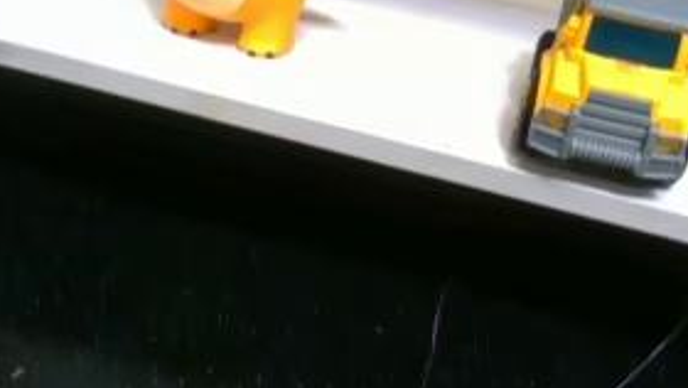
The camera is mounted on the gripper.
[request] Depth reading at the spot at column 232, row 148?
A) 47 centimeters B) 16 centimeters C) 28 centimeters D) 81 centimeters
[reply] A) 47 centimeters
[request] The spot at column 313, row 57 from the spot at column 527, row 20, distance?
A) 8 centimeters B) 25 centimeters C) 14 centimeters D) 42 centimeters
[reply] C) 14 centimeters
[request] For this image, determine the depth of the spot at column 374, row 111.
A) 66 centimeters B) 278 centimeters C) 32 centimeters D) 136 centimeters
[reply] C) 32 centimeters
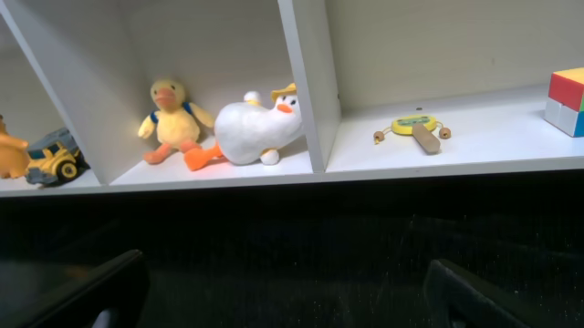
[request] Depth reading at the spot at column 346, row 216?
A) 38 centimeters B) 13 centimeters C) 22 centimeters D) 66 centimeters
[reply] A) 38 centimeters
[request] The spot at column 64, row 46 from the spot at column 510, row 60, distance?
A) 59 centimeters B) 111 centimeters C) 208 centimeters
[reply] A) 59 centimeters
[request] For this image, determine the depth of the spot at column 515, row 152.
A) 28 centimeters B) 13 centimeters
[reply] A) 28 centimeters
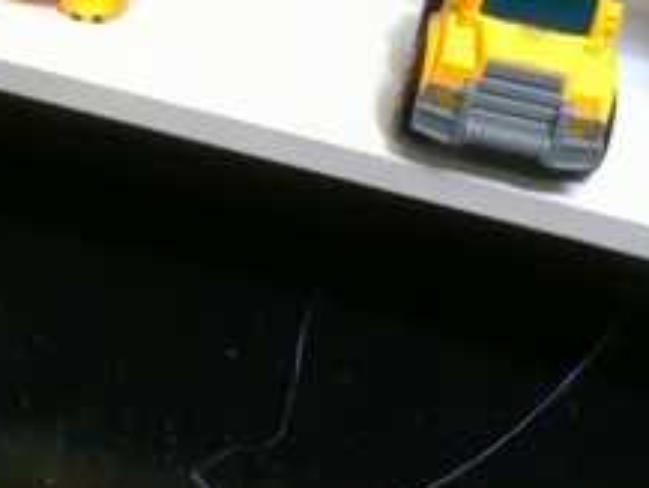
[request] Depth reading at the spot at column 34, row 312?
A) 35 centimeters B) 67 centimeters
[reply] A) 35 centimeters
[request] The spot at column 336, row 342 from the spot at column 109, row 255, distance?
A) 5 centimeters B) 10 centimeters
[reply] B) 10 centimeters
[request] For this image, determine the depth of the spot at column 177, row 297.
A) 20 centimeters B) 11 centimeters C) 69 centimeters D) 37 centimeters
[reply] D) 37 centimeters
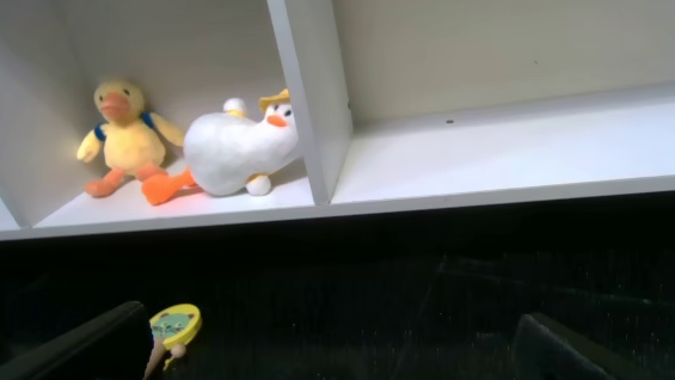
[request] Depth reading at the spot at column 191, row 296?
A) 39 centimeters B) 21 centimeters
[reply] A) 39 centimeters
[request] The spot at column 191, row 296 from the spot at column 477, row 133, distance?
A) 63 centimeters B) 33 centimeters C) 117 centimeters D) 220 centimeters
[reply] B) 33 centimeters
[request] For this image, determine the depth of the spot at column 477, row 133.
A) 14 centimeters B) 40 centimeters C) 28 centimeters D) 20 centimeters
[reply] B) 40 centimeters
